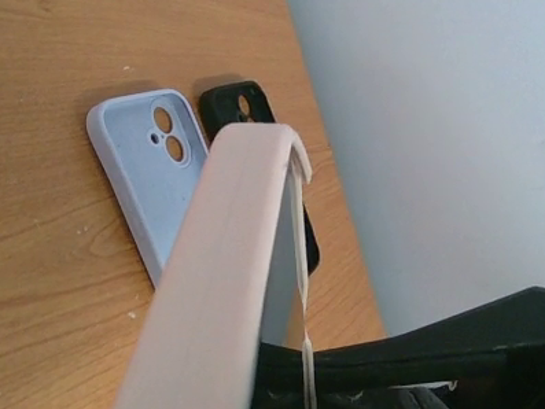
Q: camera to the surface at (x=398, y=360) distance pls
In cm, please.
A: 13.4 cm
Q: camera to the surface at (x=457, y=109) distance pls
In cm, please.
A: 51.6 cm
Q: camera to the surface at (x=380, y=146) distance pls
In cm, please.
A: 55.7 cm
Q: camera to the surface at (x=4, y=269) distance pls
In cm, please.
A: 21.5 cm
